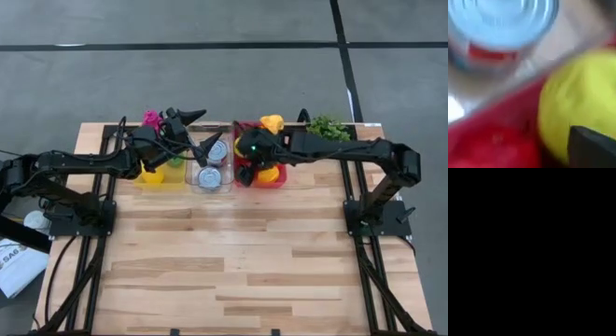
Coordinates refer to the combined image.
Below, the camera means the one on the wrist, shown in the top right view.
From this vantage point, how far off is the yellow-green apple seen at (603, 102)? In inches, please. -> It's 8.1 in away.
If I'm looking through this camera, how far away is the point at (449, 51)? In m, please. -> About 0.280 m.
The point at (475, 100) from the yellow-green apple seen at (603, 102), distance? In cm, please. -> approx 12.7 cm
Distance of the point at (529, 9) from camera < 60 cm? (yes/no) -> yes
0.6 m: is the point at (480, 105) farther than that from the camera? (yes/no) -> no
